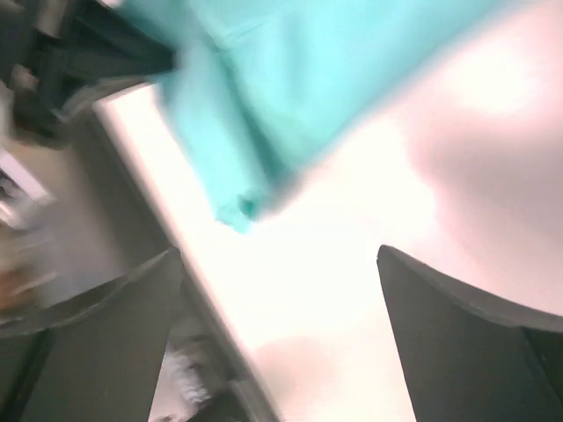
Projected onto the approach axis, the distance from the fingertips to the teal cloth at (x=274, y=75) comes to fifteen centimetres.
